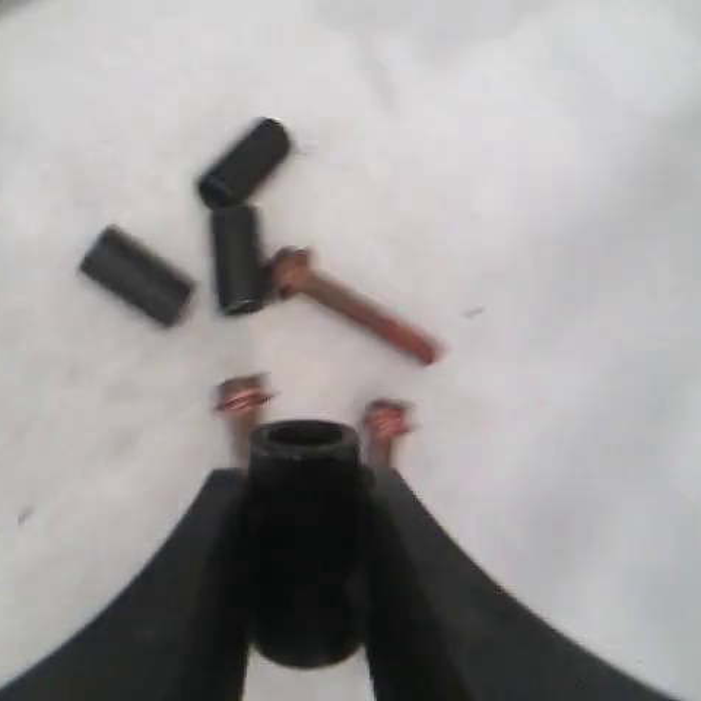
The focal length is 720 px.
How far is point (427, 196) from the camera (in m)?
0.373
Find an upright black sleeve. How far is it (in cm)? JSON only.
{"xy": [304, 562], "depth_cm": 10.4}
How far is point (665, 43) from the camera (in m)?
0.482
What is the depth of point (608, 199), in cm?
42.4
